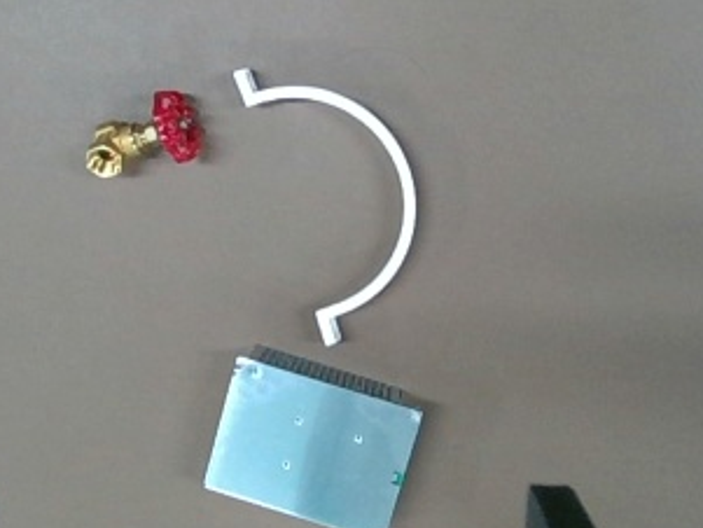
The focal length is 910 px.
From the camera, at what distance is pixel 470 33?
605 millimetres

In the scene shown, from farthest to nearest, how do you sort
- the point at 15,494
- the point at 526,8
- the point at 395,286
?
the point at 15,494 > the point at 395,286 > the point at 526,8

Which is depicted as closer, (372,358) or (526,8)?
(526,8)

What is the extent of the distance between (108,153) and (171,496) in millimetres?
258

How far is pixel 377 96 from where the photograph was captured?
61.7 centimetres

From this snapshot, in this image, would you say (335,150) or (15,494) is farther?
(15,494)

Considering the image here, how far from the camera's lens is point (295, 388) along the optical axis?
2.030 ft

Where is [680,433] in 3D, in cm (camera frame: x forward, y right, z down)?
(64.4, 22.7, 11.6)

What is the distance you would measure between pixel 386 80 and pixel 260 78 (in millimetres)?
87

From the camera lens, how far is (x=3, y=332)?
0.67 m

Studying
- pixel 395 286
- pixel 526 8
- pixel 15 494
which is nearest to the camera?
pixel 526 8

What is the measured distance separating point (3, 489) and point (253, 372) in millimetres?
230

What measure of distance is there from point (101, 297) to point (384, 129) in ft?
0.78

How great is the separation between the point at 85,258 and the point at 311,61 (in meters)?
0.22

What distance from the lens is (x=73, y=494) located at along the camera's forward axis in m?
0.68

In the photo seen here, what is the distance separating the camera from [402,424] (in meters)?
0.62

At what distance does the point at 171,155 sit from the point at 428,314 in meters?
0.21

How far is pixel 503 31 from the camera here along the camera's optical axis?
603 millimetres

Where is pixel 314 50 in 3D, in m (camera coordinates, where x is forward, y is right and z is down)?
(0.614, -0.026, -0.148)

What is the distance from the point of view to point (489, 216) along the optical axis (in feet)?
2.05

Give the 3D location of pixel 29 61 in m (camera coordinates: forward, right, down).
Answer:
(0.629, -0.231, -0.145)

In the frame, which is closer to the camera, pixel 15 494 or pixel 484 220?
pixel 484 220

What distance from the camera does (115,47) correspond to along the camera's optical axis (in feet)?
2.04
